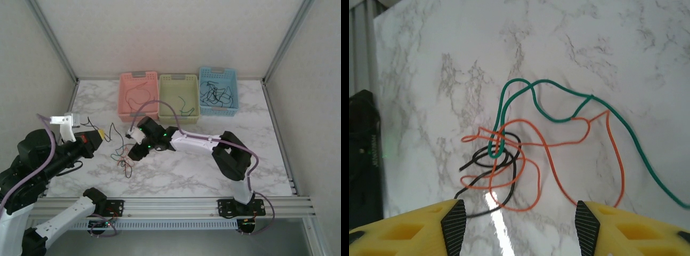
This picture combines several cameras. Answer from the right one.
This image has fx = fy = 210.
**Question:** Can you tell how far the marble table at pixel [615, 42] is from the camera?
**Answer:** 20 cm

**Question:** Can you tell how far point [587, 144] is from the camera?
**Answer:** 19 cm

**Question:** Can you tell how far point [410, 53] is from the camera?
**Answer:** 30 cm

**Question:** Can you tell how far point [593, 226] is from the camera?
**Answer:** 7 cm

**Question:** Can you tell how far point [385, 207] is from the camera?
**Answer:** 24 cm

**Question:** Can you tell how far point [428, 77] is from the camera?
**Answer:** 28 cm

